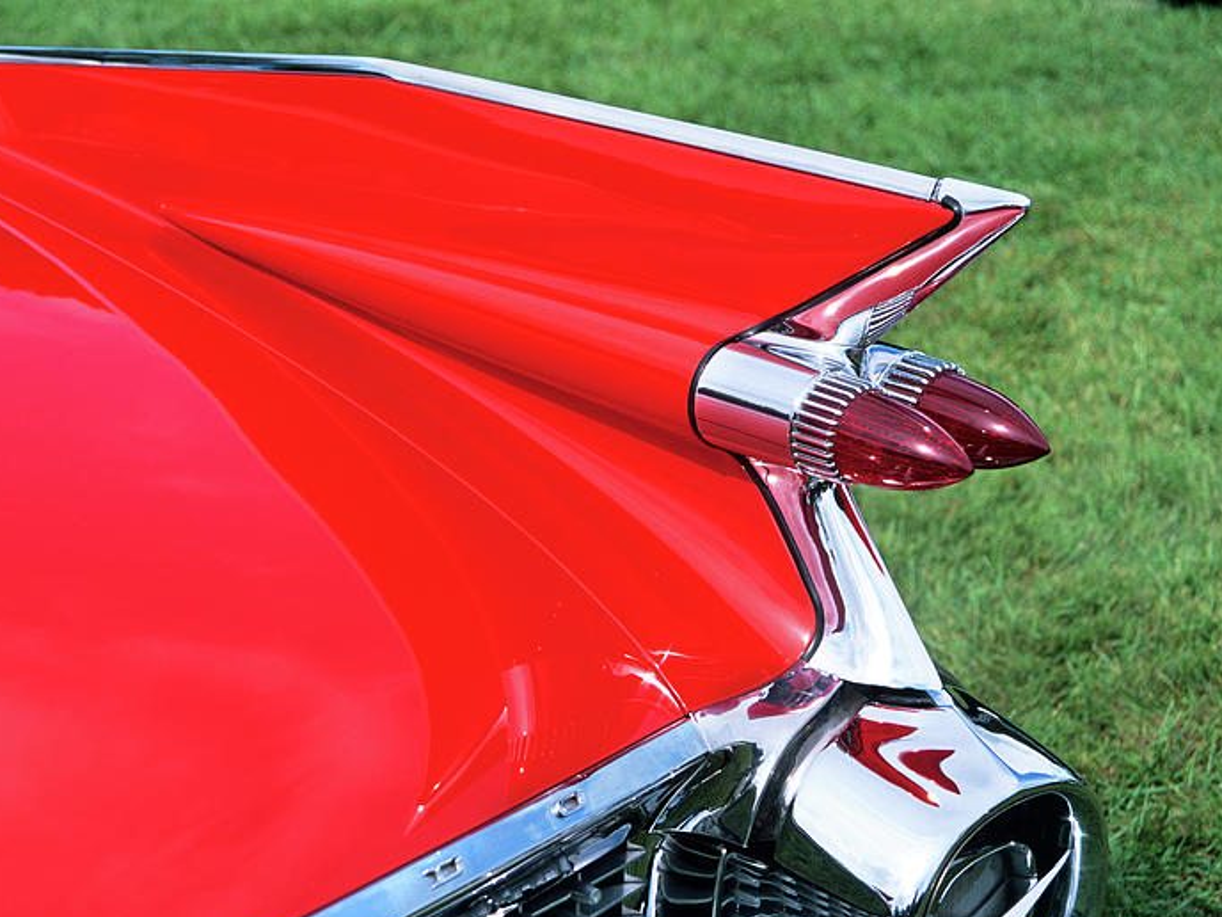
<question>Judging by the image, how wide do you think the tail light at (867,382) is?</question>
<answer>It's about 0.21 m across.</answer>
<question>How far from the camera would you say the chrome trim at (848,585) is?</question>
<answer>Close to 1.87 m.</answer>
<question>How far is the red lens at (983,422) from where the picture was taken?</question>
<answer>Approximately 1.75 m.</answer>
